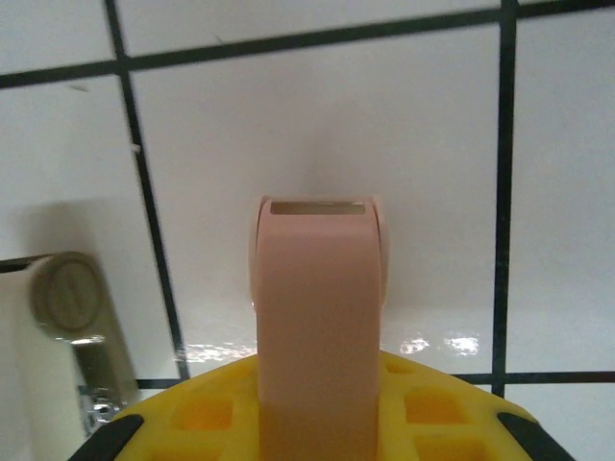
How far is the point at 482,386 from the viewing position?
0.380 feet

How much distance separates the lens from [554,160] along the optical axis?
0.097m

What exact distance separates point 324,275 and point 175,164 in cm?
6.5

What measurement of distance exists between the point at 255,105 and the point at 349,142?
1.07 inches

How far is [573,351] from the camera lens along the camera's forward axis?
4.32 inches

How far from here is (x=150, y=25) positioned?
10.0cm

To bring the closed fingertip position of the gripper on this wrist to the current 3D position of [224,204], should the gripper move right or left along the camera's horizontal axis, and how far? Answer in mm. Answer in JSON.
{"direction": "left", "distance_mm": 26}

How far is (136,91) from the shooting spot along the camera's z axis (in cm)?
10.4

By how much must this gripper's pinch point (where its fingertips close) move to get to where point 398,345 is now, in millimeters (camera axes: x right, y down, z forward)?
(26, -1, 22)

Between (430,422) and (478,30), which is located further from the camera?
(478,30)

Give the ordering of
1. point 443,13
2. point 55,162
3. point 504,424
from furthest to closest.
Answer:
point 55,162
point 443,13
point 504,424

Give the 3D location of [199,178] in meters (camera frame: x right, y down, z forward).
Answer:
(-0.031, -0.016, 0.109)

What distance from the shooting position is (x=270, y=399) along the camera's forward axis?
0.217ft

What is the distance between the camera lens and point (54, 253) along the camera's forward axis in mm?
120

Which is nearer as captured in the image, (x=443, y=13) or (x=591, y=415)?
(x=443, y=13)

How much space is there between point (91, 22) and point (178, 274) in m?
0.073

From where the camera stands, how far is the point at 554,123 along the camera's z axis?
0.095 meters

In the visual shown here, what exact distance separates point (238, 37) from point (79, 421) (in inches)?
4.48

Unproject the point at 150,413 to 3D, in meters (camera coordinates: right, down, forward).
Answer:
(-0.027, 0.031, 0.066)

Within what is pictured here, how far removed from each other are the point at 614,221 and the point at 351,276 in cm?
8.2

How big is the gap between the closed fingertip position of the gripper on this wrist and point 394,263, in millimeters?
38

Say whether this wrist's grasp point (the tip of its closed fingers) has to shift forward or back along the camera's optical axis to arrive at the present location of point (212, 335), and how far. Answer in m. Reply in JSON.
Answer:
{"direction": "forward", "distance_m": 0.029}

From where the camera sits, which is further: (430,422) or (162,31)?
(162,31)

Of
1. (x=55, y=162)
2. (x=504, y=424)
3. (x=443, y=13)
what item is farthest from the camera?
(x=55, y=162)

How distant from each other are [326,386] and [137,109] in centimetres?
8.9

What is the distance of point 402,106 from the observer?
9.8cm

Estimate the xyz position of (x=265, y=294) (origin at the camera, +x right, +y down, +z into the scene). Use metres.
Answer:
(-0.007, 0.010, 0.065)
